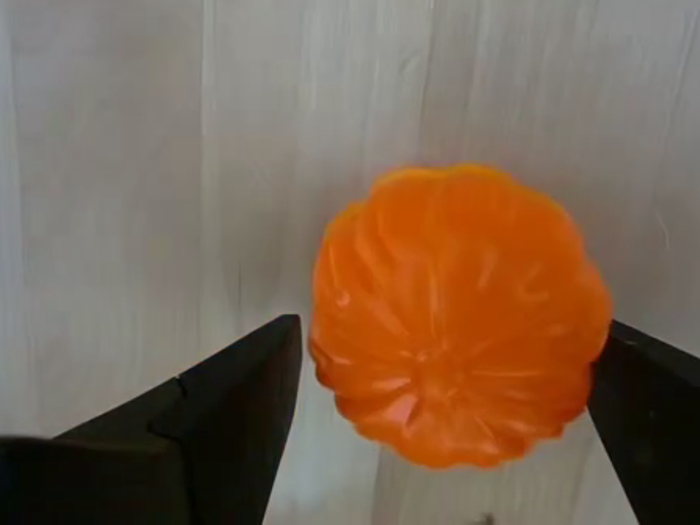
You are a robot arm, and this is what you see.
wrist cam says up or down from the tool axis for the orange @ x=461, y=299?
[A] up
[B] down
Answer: A
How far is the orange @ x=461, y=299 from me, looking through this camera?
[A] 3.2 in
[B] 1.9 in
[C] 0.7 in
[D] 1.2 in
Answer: A
